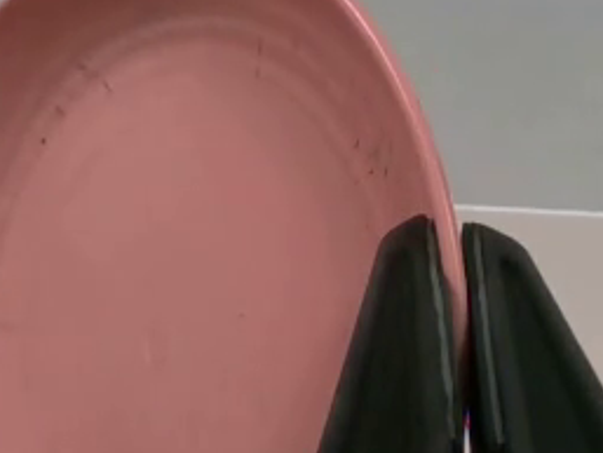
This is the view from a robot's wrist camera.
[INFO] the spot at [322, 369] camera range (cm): 14.5
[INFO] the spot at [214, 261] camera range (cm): 16.6
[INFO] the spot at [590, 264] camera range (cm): 63.5
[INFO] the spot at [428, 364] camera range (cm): 8.9
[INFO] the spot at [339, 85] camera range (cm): 14.6
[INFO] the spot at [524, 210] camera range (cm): 70.1
